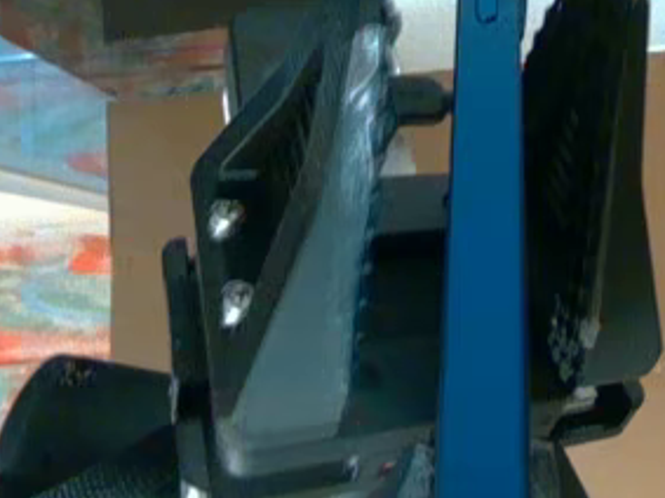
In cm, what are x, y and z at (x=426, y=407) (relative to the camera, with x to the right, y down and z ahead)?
(1.9, 3.1, 14.8)

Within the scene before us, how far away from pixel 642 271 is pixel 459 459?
0.257 feet

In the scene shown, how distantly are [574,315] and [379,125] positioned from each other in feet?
0.19

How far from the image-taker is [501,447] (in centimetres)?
7.5

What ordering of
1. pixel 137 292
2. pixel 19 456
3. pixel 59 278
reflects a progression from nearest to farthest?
pixel 19 456 < pixel 137 292 < pixel 59 278

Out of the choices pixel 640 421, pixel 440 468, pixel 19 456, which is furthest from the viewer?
pixel 640 421

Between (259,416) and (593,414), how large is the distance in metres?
0.08

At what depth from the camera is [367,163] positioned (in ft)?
0.39

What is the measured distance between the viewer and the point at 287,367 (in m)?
0.13

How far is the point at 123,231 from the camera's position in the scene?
1.06 m

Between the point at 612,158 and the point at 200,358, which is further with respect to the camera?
the point at 200,358

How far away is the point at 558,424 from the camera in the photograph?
163 millimetres

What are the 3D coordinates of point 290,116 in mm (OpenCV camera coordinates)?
(-7, -24, 140)

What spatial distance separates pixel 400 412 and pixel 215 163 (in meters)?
0.06

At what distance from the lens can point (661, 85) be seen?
35.62 inches

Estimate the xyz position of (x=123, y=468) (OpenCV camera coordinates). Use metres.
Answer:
(-0.056, 0.060, 0.226)

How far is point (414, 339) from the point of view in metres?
0.16

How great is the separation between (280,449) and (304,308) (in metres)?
0.03

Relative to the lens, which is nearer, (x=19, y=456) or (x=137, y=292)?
(x=19, y=456)

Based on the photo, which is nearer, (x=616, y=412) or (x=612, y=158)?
(x=612, y=158)

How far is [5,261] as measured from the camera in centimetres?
261.0

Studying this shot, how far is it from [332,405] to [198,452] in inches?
1.46

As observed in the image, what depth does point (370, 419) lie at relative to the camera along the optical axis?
0.14 m
